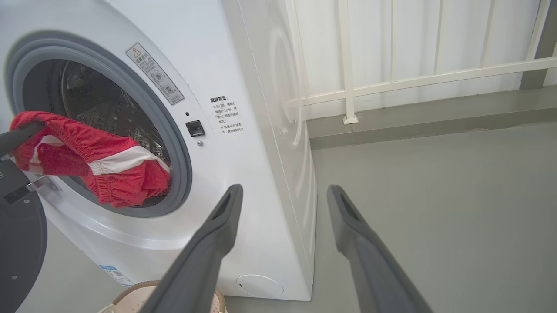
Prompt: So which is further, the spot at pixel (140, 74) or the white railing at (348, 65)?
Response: The white railing at (348, 65).

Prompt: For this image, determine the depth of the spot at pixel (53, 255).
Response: 0.856 meters.

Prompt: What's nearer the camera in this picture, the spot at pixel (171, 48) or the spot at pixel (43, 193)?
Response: The spot at pixel (171, 48).

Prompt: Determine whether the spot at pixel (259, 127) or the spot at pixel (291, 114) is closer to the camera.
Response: The spot at pixel (259, 127).

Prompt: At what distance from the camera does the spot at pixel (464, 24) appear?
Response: 0.805 meters.

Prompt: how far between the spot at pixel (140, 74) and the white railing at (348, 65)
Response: 0.835 meters.

